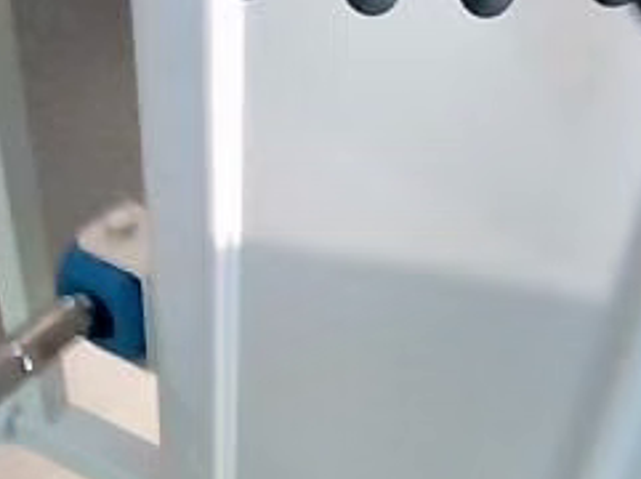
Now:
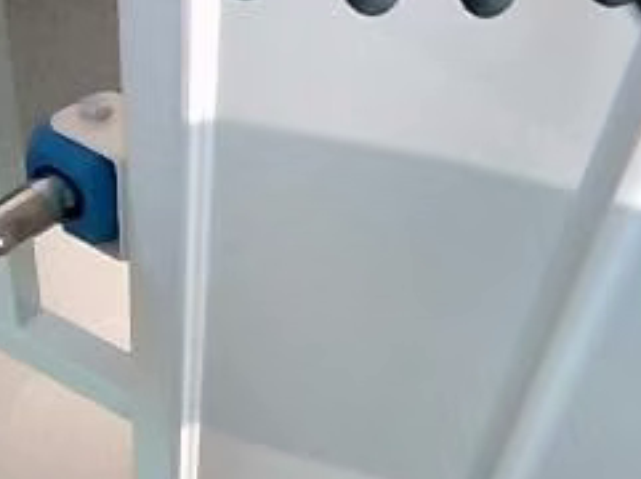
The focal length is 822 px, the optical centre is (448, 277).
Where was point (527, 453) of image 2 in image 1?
out of view
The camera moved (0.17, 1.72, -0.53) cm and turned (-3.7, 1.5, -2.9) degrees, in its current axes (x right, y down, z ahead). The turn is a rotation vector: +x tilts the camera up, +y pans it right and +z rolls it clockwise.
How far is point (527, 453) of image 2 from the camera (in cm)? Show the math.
In image 1: out of view, so can't triangulate
Depth by eye: about 25.2 cm
